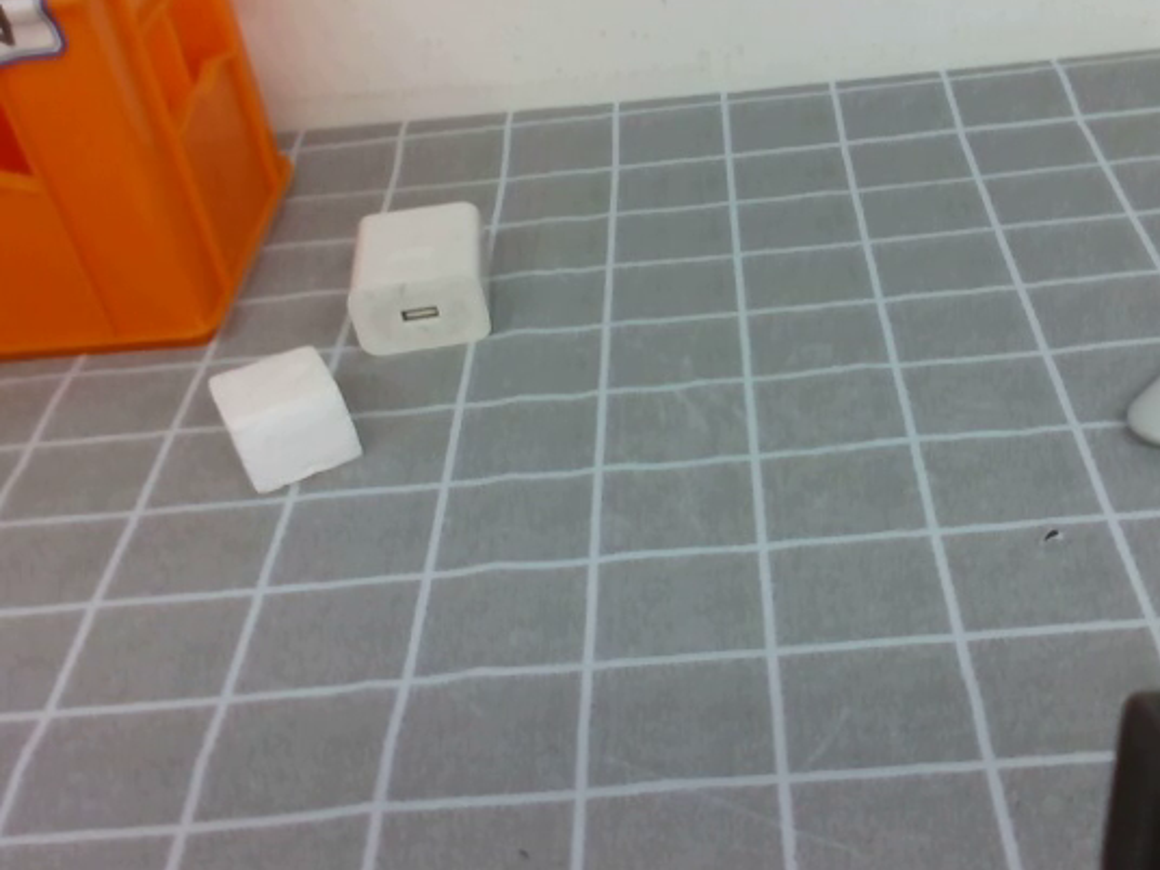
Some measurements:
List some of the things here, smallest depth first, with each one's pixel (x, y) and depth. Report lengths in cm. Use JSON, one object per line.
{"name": "white cube", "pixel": [286, 418], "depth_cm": 42.1}
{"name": "white cube", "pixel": [418, 273], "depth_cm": 47.3}

